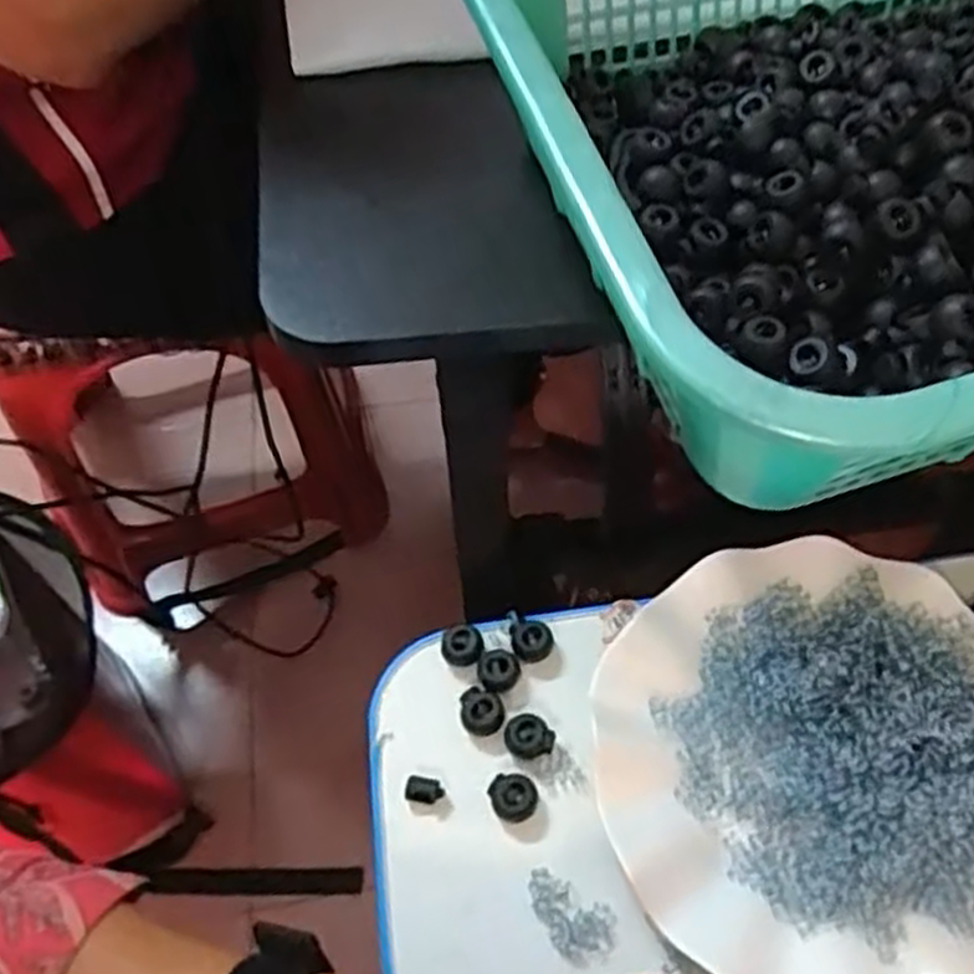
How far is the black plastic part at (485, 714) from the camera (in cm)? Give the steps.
Edges: (478, 686), (478, 736)
True size ≈ 2.0 cm
Size in pixels = 736 − 686 = 50 px
Focal length ≈ 960 px
Depth = focal length × true size ÷ size in pixels = 960 × 2.0 ÷ 50 = 38.4 cm
